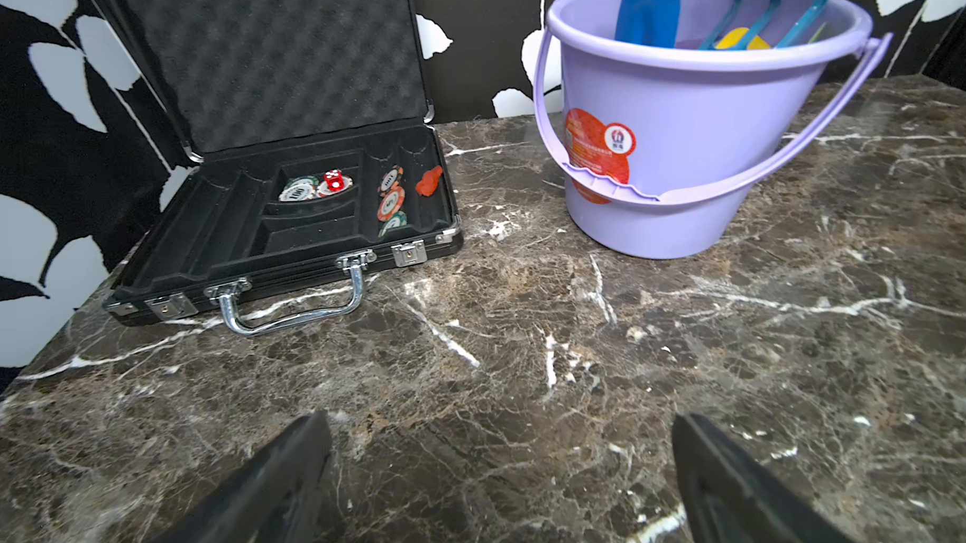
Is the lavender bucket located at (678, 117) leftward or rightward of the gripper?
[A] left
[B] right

[B] right

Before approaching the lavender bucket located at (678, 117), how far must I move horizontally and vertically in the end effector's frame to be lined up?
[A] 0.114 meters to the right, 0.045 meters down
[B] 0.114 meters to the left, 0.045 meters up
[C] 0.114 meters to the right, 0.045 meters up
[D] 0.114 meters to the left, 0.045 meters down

[C] 0.114 meters to the right, 0.045 meters up

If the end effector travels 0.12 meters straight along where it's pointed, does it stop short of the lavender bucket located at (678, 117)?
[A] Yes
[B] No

[A] Yes

